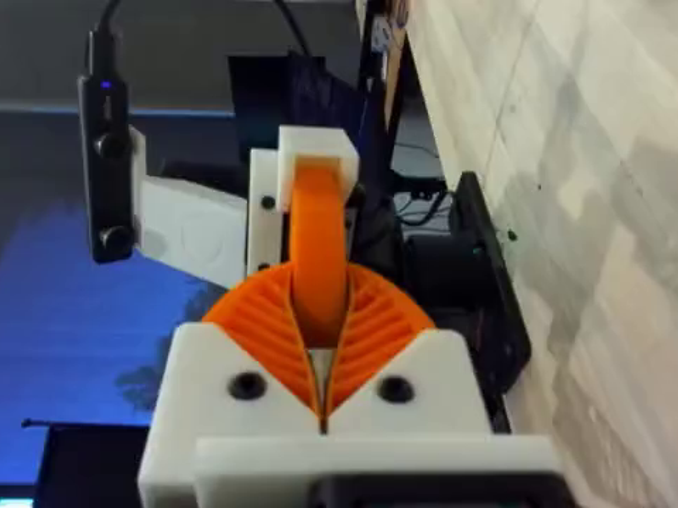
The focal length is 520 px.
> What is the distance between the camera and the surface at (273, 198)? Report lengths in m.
Estimated at 0.274 m.
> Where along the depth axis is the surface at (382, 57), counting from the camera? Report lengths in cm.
The camera is 160.2 cm from the surface at (382, 57).
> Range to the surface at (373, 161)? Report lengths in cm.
Depth: 112.5 cm.
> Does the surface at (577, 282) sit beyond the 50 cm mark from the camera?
no
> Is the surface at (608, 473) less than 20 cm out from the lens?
no
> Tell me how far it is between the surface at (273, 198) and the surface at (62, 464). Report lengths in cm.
Around 165.4 cm, point to point.
